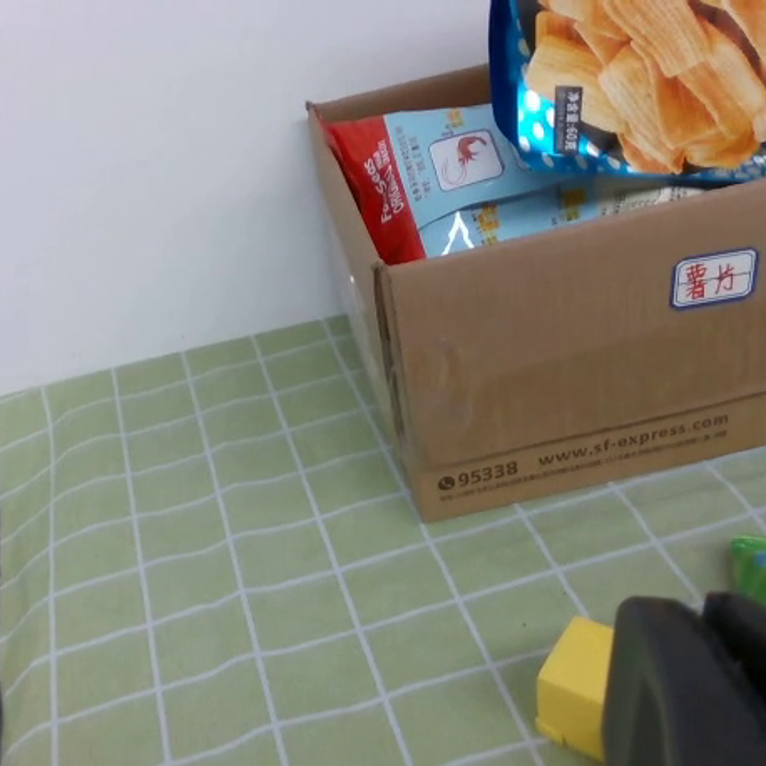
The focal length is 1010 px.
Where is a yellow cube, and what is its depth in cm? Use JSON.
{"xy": [576, 686], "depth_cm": 39.4}
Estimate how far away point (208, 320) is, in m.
0.701
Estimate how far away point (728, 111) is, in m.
0.462
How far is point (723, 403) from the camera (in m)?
0.507
